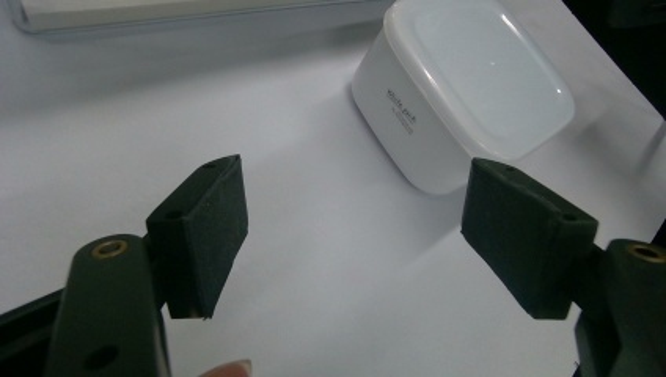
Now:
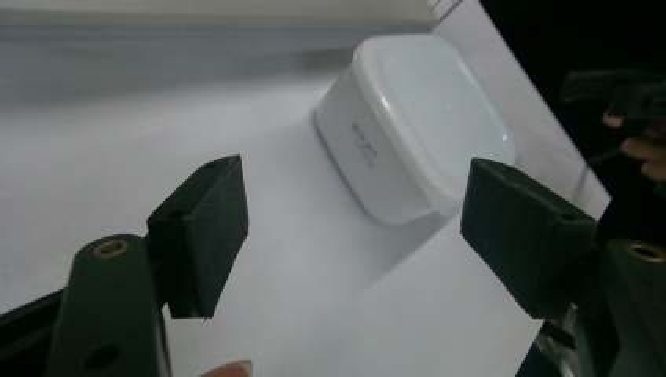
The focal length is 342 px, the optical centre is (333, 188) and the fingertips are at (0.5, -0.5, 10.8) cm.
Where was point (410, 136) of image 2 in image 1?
[450, 96]
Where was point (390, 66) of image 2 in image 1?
[424, 26]
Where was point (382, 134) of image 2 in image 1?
[420, 98]
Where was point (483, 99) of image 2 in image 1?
[531, 52]
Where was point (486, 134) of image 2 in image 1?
[536, 88]
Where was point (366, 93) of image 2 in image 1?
[400, 57]
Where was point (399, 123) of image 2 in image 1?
[438, 85]
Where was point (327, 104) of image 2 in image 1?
[361, 75]
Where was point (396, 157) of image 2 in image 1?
[436, 121]
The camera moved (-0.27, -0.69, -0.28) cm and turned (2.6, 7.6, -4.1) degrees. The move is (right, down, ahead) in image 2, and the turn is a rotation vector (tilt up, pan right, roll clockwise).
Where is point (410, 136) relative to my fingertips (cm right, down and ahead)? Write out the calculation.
Match in image 1: (450, 96)
Lens distortion: small
Without the rotation = (450, 96) rotated by (-2.6, -7.6, 4.1) degrees = (406, 122)
Parallax in y = 122 - 136 = -14 px
Pixels from centre = 122 - 188 = -66 px
Depth = (focal length * move down - pixels from centre * move ahead) / parallax = (342 * (-0.69) - (-66) * (-0.28)) / (-14) = (-235.98 - 18.48) / (-14) = -254.46 / (-14) = 18.2 cm
Right of the camera = (x - centre x) * depth / focal length = (410 - 333) * 18.2 / 342 = 4.1 cm
Down from the camera = (y - centre y) * depth / focal length = (136 - 188) * 18.2 / 342 = -2.8 cm
Offset = (right, down, depth) - fingertips = (4.1, -2.8, 18.2) - (0.5, -0.5, 10.8) = (3.6, -2.3, 7.4) cm
Is that point where the fingertips would close? no
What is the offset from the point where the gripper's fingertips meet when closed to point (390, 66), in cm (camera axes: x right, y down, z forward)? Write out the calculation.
Match in image 1: (424, 26)
Lens distortion: small, but the shift is too small to rely on once the turn is undone
Depth by eye ≈ 20.0 cm
Right of the camera = (x - centre x) * depth / focal length = (390 - 333) * 20.0 / 342 = 3.3 cm
Down from the camera = (y - centre y) * depth / focal length = (66 - 188) * 20.0 / 342 = -7.1 cm
Offset = (right, down, depth) - fingertips = (3.3, -7.1, 20.0) - (0.5, -0.5, 10.8) = (2.8, -6.6, 9.2) cm
Is that point where the fingertips would close? no
